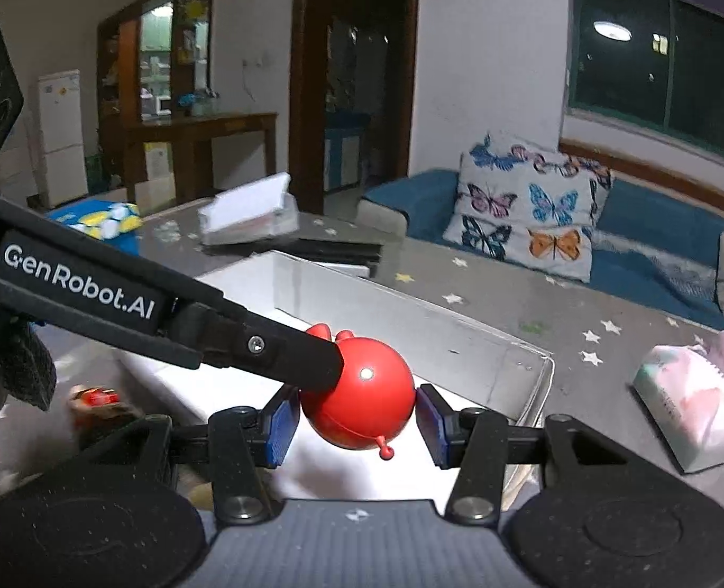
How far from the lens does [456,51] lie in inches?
67.99

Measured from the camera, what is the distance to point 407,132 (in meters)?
2.05

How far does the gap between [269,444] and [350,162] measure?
3625mm

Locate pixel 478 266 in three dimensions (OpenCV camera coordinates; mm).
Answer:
(172, -41, 562)

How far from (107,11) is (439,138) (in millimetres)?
4200

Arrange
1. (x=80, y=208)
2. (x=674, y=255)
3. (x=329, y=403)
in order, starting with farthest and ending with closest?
(x=674, y=255) → (x=80, y=208) → (x=329, y=403)

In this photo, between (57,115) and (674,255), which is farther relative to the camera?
(57,115)

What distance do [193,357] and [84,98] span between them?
4.99 m

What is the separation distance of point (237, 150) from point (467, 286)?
8.505 ft

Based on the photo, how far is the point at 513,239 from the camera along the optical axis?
144.9cm

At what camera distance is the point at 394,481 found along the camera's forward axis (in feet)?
0.78

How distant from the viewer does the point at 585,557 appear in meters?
0.04

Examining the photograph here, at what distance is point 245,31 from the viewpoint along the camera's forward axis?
2.26 m

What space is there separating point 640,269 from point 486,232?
747 millimetres

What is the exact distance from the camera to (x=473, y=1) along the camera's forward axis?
1.55 m

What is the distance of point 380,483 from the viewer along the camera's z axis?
0.24 meters

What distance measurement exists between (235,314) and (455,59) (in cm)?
212.1

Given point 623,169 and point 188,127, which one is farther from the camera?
point 188,127

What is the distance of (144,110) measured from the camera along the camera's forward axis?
358.3 centimetres

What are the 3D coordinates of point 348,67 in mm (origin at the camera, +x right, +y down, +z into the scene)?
(-129, -2324, 3559)

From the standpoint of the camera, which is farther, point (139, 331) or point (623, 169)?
point (623, 169)

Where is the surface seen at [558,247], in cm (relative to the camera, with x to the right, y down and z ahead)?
(75.6, -18.1, 137.7)

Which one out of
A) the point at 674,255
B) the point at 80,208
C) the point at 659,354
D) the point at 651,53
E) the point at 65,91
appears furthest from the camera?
the point at 65,91
